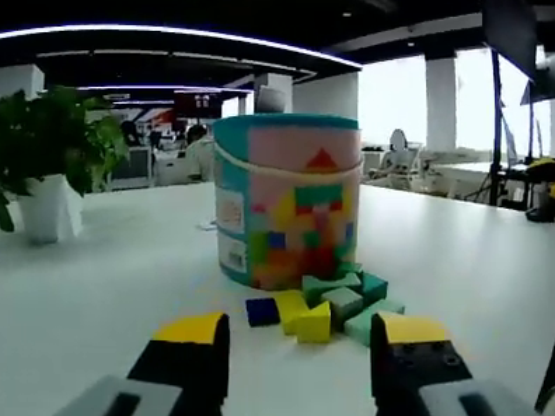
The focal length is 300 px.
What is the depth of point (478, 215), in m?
0.664
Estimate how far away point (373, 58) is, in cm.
536.8
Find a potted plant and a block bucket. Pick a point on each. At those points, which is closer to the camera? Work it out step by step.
Potted plant: at (42, 163), depth ≈ 35.7 cm
Block bucket: at (288, 198), depth ≈ 31.4 cm
Depths: 31.4 < 35.7
Closer: block bucket
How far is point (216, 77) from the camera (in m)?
6.282
